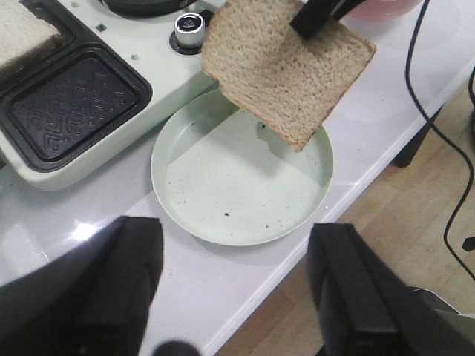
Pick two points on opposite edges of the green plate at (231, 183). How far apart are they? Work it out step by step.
True size: about 17.7 cm
Edge pixels: (155, 145), (319, 203)
Size in pixels = sqrt((319 - 155)^2 + (203 - 145)^2) = 174 px
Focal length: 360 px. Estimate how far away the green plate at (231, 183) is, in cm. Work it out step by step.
Depth = focal length * true size / size in pixels = 360 * 17.7 / 174 = 36.6 cm
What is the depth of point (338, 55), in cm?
29.5
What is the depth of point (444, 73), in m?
0.43
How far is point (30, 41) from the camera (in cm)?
38.4
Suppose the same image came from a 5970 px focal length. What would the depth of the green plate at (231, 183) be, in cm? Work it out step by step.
Depth = focal length * true size / size in pixels = 5970 * 17.7 / 174 = 607.3 cm
